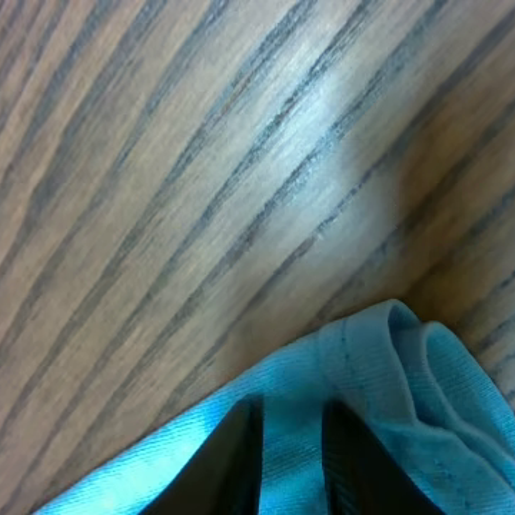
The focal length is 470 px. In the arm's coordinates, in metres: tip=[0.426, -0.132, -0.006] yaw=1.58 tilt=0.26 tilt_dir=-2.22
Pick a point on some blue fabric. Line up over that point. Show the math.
Blue fabric: pixel (379, 359)
Spot straight below the gripper: (291, 423)
Error right in the picture ≈ 0.017 m
Error up in the picture ≈ 0.017 m
Picture right, in the arm's axes = (cos(yaw), sin(yaw)) = (cos(1.58), sin(1.58)) = (-0.009, 1.000)
Picture up, in the arm's axes = (-sin(yaw), cos(yaw)) = (-1.000, -0.009)
Move = error right * picture right + error up * picture up = 0.017 * (-0.009, 1.000) + 0.017 * (-1.000, -0.009) = (-0.017, 0.017) m
Target = tip + move = (0.426, -0.132) + (-0.017, 0.017) = (0.409, -0.115) m
Distance to move = sqrt((-0.017)^2 + 0.017^2) = 0.024 m
Lined up before moving (within 0.02 m)? 0.024 >= 0.02, so no
